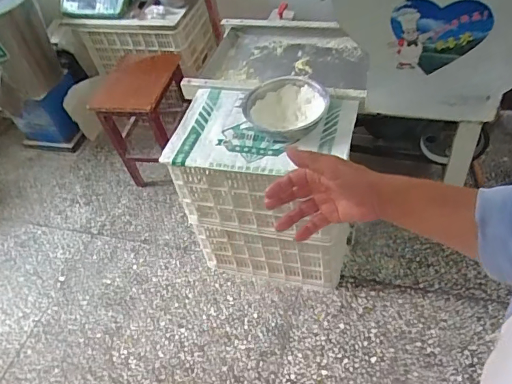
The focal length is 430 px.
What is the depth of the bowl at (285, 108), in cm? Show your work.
Opposite edges: (241, 105), (329, 105)
True size ≈ 25.3 cm
Apparent size = 329 - 241 = 88 px
Depth = focal length · true size / apparent size = 430 · 25.3 / 88 = 123.6 cm
